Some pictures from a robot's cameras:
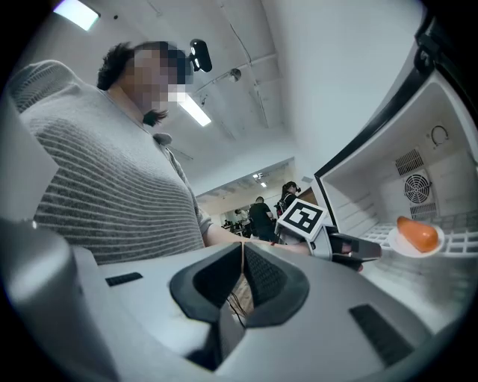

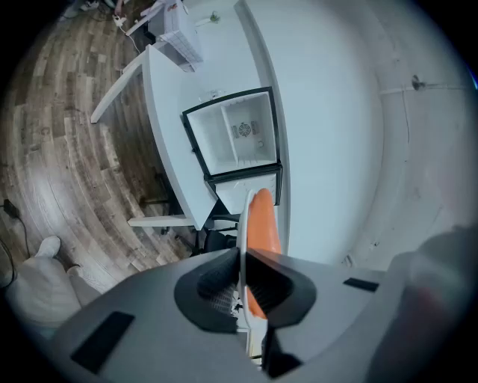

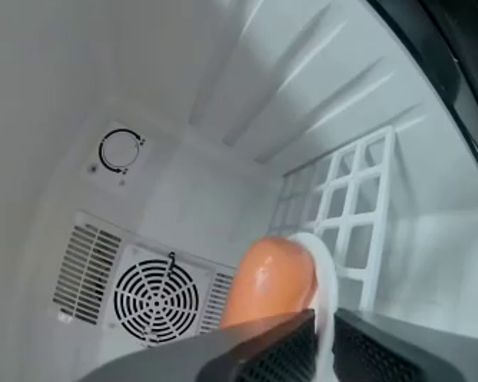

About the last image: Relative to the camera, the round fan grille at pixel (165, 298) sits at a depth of 21 cm.
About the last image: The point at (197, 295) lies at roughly 22 cm from the camera.
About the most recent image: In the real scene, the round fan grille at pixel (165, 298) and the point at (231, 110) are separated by 19 cm, point to point.
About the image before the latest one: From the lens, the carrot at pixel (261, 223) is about 13 cm away.
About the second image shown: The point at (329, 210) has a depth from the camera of 140 cm.
